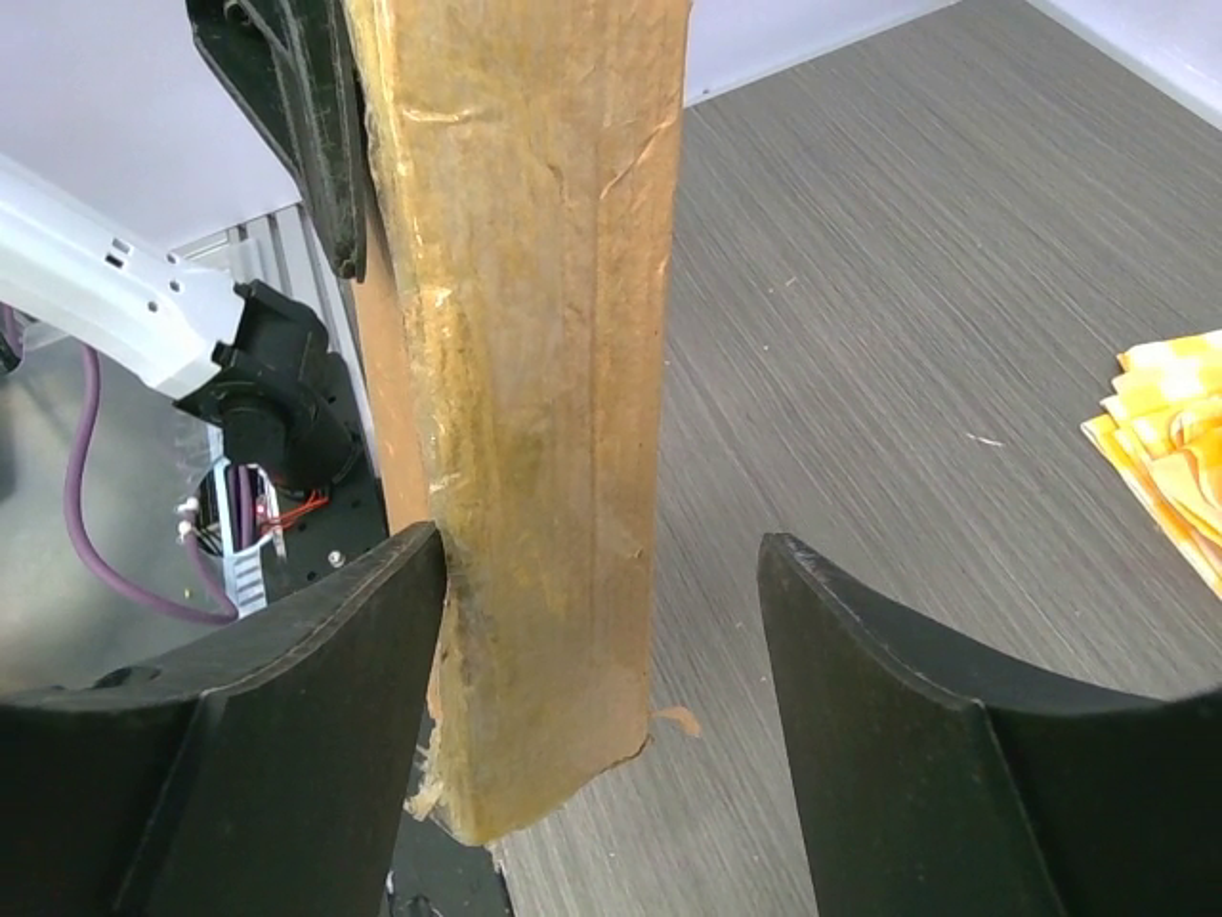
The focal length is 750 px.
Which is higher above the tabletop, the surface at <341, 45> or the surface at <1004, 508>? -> The surface at <341, 45>.
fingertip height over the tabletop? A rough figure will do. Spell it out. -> Thirty centimetres.
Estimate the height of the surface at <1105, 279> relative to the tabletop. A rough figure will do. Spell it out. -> Zero centimetres.
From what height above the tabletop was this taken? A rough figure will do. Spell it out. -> Forty-four centimetres.
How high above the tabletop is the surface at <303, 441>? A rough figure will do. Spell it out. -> Seven centimetres.
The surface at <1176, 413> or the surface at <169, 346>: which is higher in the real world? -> The surface at <169, 346>.
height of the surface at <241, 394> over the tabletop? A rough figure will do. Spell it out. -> Thirteen centimetres.
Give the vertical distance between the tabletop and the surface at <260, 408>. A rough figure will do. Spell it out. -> Eleven centimetres.
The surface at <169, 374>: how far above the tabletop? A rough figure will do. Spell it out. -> Sixteen centimetres.
